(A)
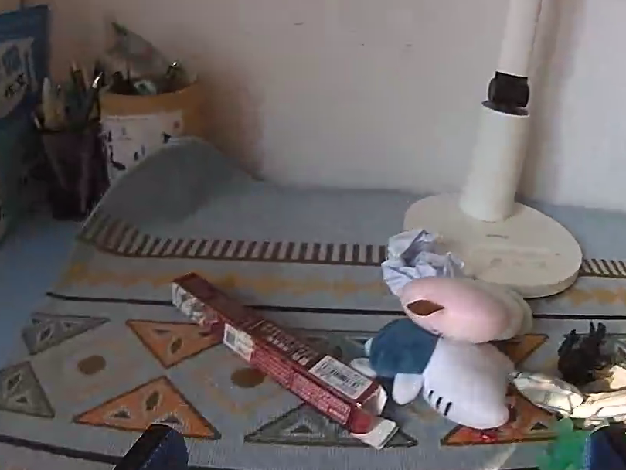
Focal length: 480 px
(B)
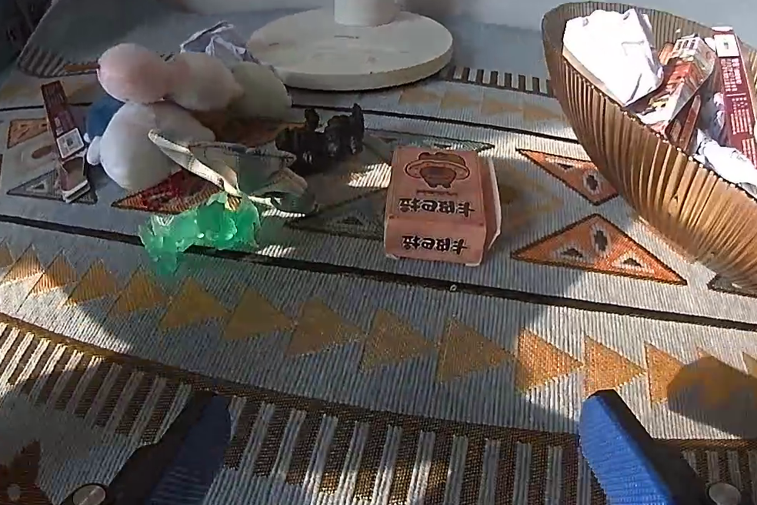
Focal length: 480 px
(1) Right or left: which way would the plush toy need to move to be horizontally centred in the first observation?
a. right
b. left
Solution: b
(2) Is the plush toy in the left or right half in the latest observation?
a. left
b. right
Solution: a
